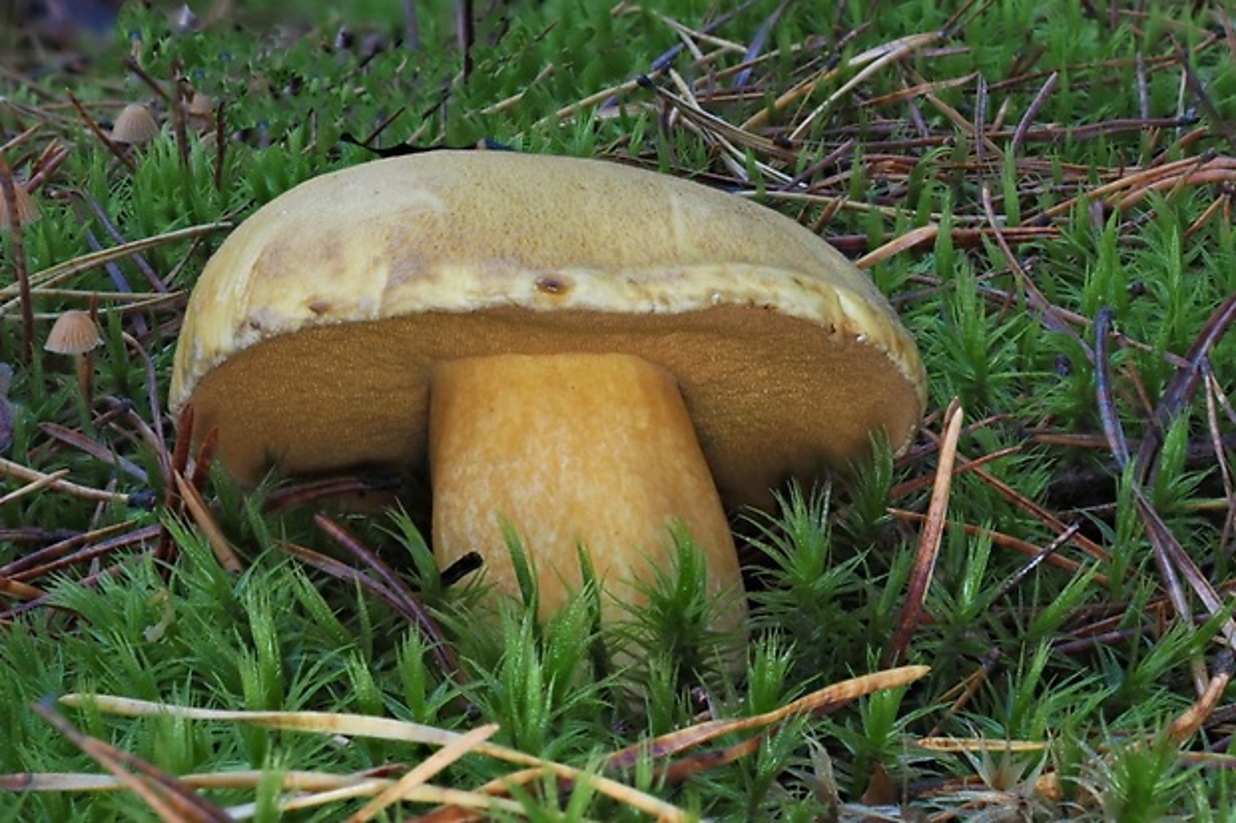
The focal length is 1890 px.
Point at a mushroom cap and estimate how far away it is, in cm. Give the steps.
Position in the image: (535, 283)
Edges: (194, 301), (906, 331)
Size in pixels = √((906 - 194)² + (331 - 301)²) = 713 px
Actual size ≈ 8.5 cm
Distance from the camera = focal length × actual size / size in pixels = 1890 × 8.5 / 713 = 22.5 cm
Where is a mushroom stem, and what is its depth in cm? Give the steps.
Position in the image: (573, 475)
Edges: (433, 411), (732, 547)
Size in pixels = √((732 - 433)² + (547 - 411)²) = 328 px
Actual size ≈ 4.3 cm
Distance from the camera = focal length × actual size / size in pixels = 1890 × 4.3 / 328 = 24.8 cm
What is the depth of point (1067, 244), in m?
0.309
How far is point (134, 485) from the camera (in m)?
0.279
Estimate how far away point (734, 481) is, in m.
0.293
